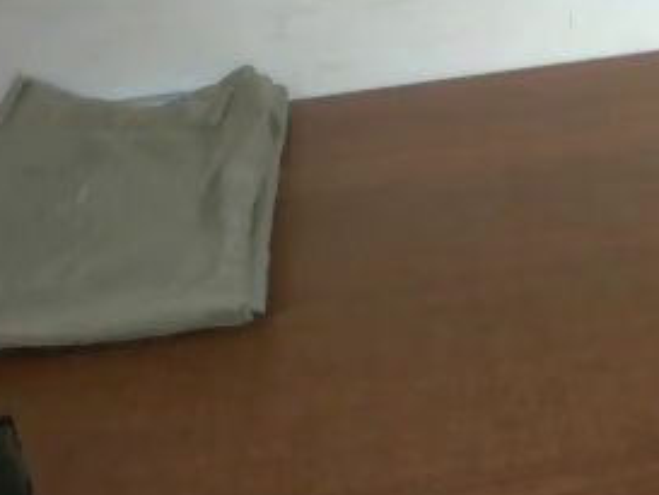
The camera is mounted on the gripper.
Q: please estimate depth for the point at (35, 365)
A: 0.406 m.
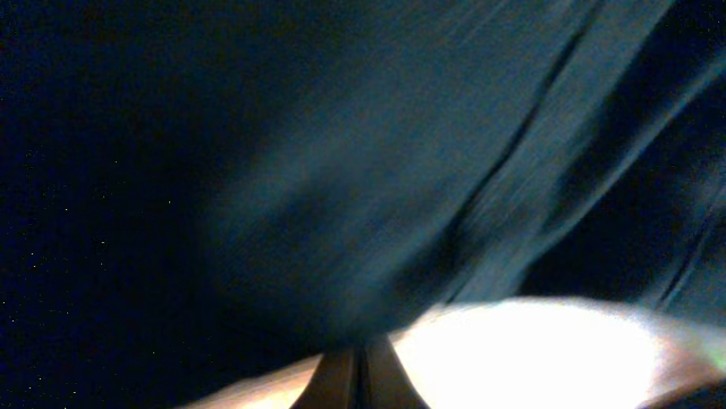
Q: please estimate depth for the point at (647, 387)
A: 0.253 m.
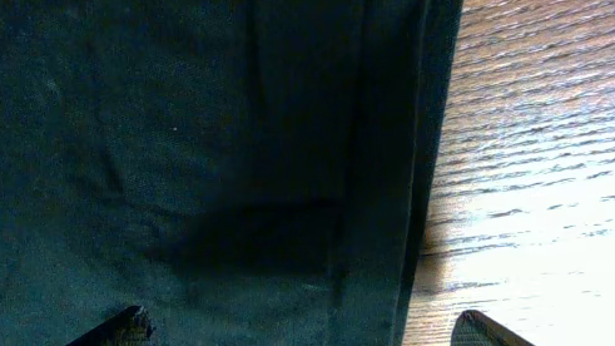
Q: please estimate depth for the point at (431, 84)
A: 0.087 m.
